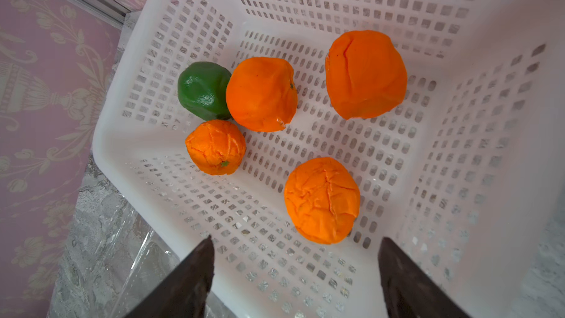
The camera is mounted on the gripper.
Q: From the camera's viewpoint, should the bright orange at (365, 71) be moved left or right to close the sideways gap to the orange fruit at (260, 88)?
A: left
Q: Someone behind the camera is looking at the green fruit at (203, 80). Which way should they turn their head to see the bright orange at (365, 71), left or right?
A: right
